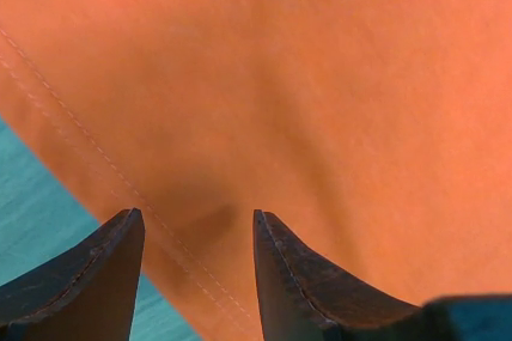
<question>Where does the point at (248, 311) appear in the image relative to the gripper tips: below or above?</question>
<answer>Below.</answer>
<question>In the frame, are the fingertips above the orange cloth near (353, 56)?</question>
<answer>No.</answer>
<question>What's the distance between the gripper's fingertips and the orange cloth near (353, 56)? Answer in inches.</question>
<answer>2.8 inches.</answer>
